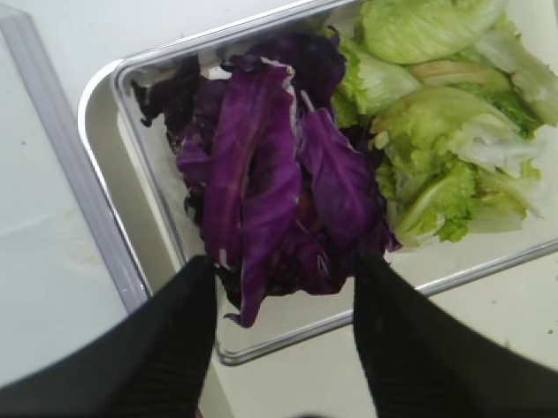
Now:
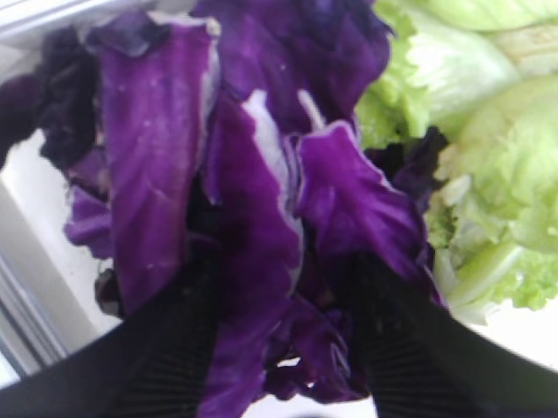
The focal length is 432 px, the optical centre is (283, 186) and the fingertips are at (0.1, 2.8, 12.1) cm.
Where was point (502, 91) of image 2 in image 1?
[411, 94]
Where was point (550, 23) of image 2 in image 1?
[440, 60]
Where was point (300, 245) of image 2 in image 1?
[299, 180]
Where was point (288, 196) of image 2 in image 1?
[296, 149]
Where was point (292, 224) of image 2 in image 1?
[296, 166]
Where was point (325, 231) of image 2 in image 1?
[317, 178]
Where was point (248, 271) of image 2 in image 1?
[271, 196]
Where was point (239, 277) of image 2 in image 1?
[266, 200]
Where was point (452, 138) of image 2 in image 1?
[379, 114]
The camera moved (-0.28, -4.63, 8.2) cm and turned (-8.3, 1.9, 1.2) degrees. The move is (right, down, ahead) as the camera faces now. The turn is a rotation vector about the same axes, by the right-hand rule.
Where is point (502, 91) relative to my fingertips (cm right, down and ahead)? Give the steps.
Same point in image 1: (411, 94)
Lens distortion: small
Without the rotation = (411, 94) rotated by (8.3, -1.9, -1.2) degrees = (398, 25)
Parallax in x = 398 - 502 = -104 px
Pixels from centre = 398 - 283 = 115 px
Depth = (focal length * move right - pixels from centre * move ahead) / parallax = (432 * (-0.28) - 115 * 8.2) / (-104) = (-120.96 - 943) / (-104) = -1063.96 / (-104) = 10.2 cm
Right of the camera = (x - centre x) * depth / focal length = (502 - 283) * 10.2 / 432 = 5.2 cm
Down from the camera = (y - centre y) * depth / focal length = (91 - 186) * 10.2 / 432 = -2.2 cm
Offset = (right, down, depth) - fingertips = (5.2, -2.2, 10.2) - (0.1, 2.8, 12.1) = (5.1, -5.0, -1.9) cm
Would closing now pinch that exact spot? no
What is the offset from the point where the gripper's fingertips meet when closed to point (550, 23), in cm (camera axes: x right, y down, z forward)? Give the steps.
Same point in image 1: (440, 60)
Lens distortion: small
Without the rotation = (440, 60) rotated by (8.3, -1.9, -1.2) degrees = (429, -13)
Parallax in x = 429 - 550 = -121 px
Pixels from centre = 429 - 283 = 146 px
Depth = (focal length * move right - pixels from centre * move ahead) / parallax = (432 * (-0.28) - 146 * 8.2) / (-121) = (-120.96 - 1197.2) / (-121) = -1318.16 / (-121) = 10.9 cm
Right of the camera = (x - centre x) * depth / focal length = (550 - 283) * 10.9 / 432 = 6.7 cm
Down from the camera = (y - centre y) * depth / focal length = (23 - 186) * 10.9 / 432 = -4.1 cm
Offset = (right, down, depth) - fingertips = (6.7, -4.1, 10.9) - (0.1, 2.8, 12.1) = (6.6, -6.9, -1.2) cm
Would closing now pinch that exact spot? no
